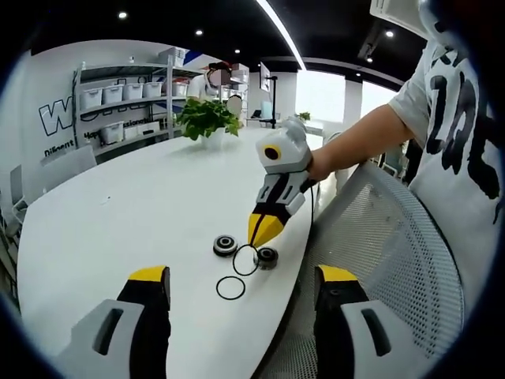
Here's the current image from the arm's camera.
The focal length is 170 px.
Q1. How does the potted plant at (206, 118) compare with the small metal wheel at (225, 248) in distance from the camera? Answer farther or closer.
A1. Farther.

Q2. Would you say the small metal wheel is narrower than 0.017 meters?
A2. Nope.

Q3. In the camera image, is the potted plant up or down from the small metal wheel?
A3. Up.

